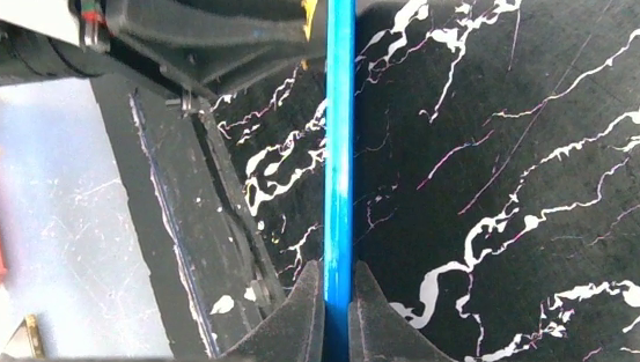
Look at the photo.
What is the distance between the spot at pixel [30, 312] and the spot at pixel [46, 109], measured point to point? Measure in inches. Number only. 10.2
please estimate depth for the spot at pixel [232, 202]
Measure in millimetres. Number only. 399
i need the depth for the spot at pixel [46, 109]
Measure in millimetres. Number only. 637
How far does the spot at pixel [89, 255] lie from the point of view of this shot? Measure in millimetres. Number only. 548
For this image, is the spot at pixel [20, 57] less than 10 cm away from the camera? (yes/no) No.
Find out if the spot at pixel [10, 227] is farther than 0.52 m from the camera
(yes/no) Yes.
